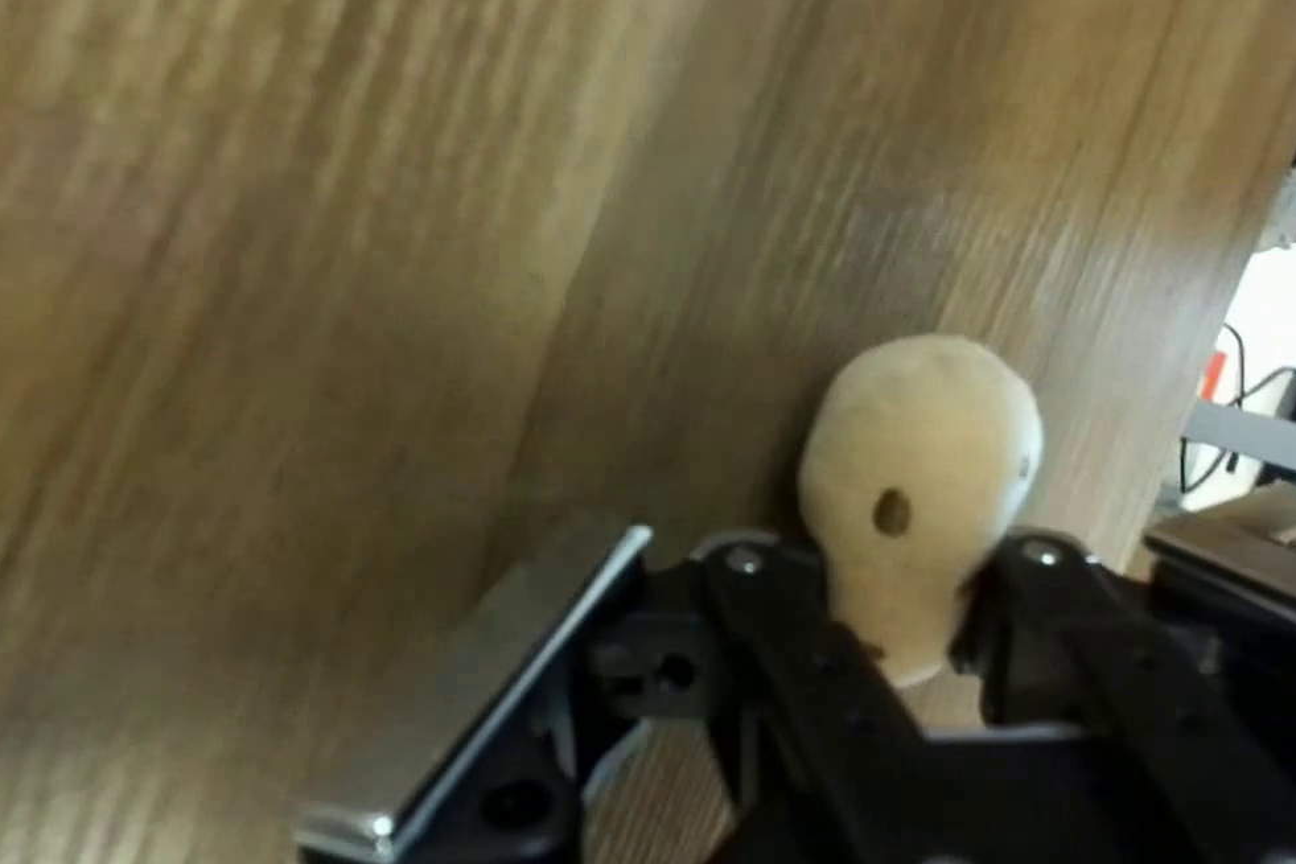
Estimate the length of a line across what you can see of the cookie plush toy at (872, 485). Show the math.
Physical size ≈ 3.2 cm
Opposite edges: (802, 454), (997, 542)
Apparent size = sqrt((997 - 802)^2 + (542 - 454)^2) = 214 px
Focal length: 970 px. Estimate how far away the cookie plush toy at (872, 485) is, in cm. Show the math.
Distance = focal length * physical size / apparent size = 970 * 3.2 / 214 = 14.5 cm
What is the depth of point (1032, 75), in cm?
17.4
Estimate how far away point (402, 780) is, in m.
0.086
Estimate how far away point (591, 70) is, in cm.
12.4
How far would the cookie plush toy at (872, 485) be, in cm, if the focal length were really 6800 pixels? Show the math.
Distance = focal length * physical size / apparent size = 6800 * 3.2 / 214 = 101.7 cm
